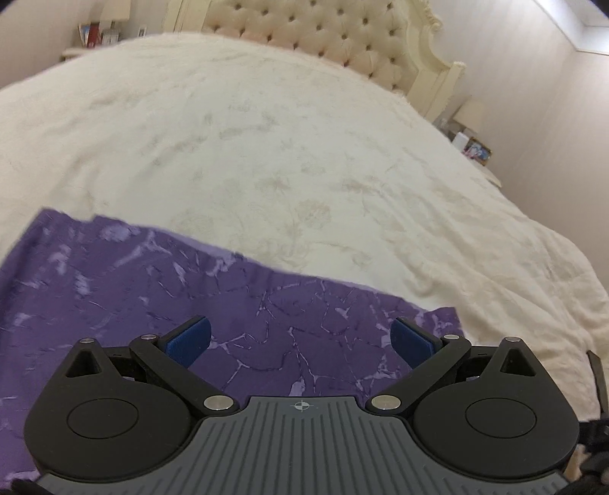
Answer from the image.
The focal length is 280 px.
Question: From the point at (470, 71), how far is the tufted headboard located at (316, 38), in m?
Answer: ~0.979 m

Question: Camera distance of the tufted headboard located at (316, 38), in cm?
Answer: ~114.9 cm

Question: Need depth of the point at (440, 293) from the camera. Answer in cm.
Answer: ~33.6 cm

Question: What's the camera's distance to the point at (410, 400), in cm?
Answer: ~6.3 cm

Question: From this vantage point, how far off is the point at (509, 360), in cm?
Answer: ~7.8 cm

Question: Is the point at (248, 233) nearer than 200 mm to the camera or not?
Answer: no

